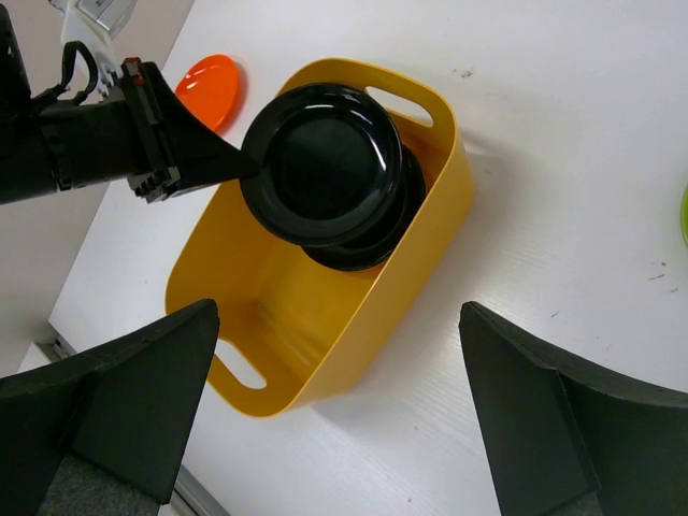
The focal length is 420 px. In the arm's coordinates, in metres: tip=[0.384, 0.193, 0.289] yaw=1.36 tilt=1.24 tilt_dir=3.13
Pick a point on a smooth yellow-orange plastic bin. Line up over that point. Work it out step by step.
Smooth yellow-orange plastic bin: at (309, 323)
Spot straight below the gripper: (495, 360)
Error right in the image ≈ -0.197 m
Error up in the image ≈ 0.046 m
Image right, in the arm's axes = (cos(yaw), sin(yaw)) = (cos(1.36), sin(1.36)) = (0.209, 0.978)
Image up, in the arm's axes = (-sin(yaw), cos(yaw)) = (-0.978, 0.209)
Move = error right · image right + error up · image up = -0.197 · (0.209, 0.978) + 0.046 · (-0.978, 0.209) = (-0.086, -0.183) m
New position = tip + move = (0.384, 0.193) + (-0.086, -0.183) = (0.298, 0.010) m
Distance to move = √((-0.086)² + (-0.183)²) = 0.202 m
Lined up to begin with (within 0.02 m)? 0.202 ≥ 0.02, so no
